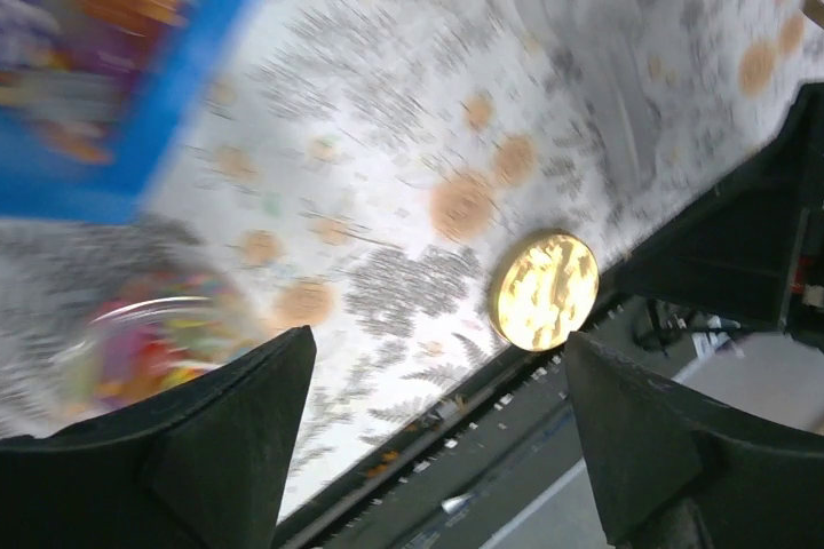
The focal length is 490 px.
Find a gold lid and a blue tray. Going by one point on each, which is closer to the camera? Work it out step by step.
Gold lid: at (544, 286), depth ≈ 32.8 cm
Blue tray: at (18, 182), depth ≈ 13.7 cm
Compare the depths: 13.7 < 32.8
Closer to the camera: blue tray
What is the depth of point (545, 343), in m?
0.34
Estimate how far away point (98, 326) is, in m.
0.19
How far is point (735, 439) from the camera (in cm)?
6.8
